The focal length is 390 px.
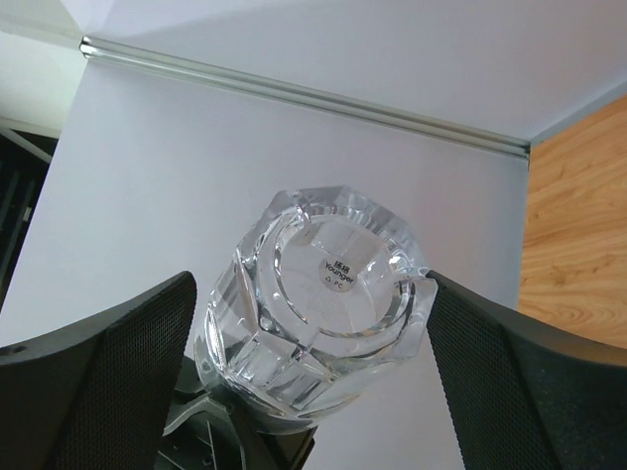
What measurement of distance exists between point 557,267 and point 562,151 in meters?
0.213

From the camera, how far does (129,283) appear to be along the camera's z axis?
2.331ft

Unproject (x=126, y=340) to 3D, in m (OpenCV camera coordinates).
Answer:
(-0.048, 0.027, 0.097)

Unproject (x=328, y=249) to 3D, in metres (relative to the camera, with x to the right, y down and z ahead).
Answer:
(0.005, 0.005, 0.121)

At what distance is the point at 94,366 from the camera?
0.083 m

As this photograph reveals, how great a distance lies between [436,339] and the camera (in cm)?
13.7

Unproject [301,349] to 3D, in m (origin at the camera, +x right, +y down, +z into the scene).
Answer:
(-0.003, 0.032, 0.108)

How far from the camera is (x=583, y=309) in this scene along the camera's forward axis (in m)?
0.566

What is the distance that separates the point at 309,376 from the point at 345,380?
0.45 inches

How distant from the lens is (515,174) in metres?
0.836

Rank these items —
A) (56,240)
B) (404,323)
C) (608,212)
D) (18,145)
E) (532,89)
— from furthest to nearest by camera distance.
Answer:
(18,145) → (56,240) → (532,89) → (608,212) → (404,323)

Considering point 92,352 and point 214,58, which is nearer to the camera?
point 92,352

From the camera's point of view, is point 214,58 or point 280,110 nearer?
point 214,58

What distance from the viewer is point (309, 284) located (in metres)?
0.116

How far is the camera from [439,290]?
132mm

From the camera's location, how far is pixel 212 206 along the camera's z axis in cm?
75.1

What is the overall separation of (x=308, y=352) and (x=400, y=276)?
1.46 inches

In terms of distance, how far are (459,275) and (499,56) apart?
0.410 meters

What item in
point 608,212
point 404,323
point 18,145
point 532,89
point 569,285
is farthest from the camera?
point 18,145

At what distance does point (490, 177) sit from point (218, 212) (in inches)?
22.80

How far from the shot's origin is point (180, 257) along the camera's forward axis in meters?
0.729

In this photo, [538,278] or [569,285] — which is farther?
[538,278]

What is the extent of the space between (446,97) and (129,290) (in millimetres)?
699
